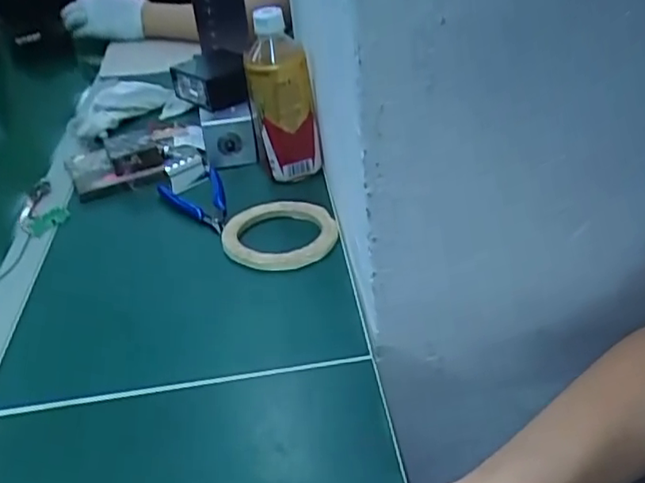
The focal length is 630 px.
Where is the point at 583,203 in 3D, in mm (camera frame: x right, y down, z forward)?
(193, -28, 464)

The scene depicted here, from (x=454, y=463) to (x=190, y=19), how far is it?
3.158 ft

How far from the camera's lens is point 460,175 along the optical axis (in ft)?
1.42

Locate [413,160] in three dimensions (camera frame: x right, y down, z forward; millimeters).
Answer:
(61, -54, 419)

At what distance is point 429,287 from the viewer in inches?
18.96

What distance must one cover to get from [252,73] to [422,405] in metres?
0.39

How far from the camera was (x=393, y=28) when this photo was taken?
0.33m

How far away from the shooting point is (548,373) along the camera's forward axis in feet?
1.78

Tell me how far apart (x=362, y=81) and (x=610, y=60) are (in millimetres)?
162

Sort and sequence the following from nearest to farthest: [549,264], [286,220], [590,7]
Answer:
1. [590,7]
2. [549,264]
3. [286,220]

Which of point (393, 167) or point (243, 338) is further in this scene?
point (243, 338)

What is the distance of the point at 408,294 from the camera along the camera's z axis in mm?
481

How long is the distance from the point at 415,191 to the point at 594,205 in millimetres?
143

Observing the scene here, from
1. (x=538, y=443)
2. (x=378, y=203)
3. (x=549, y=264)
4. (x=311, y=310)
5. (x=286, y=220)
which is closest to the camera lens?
(x=538, y=443)

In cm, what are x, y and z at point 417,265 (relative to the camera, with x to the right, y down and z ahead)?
(7.0, 1.8, 46.7)

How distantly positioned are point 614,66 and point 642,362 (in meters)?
0.19

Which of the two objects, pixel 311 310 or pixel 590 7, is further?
pixel 311 310

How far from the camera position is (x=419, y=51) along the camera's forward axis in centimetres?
37.0

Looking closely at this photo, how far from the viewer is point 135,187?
747 mm

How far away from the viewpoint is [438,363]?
1.733 ft

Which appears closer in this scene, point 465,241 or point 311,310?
point 465,241

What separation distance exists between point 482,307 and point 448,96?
0.611ft

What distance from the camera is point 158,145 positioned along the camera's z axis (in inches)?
31.54
